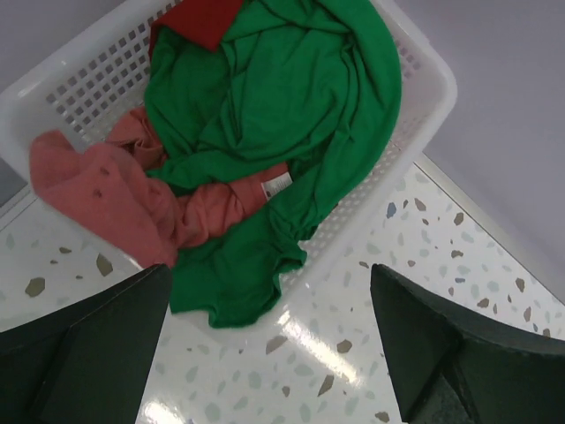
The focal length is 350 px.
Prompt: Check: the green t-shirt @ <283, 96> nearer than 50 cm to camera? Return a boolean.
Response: true

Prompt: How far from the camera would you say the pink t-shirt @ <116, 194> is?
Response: about 22.0 cm

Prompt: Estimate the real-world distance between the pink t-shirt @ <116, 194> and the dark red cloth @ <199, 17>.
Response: about 17.2 cm

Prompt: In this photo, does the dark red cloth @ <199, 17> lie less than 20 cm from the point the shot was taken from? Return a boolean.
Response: false

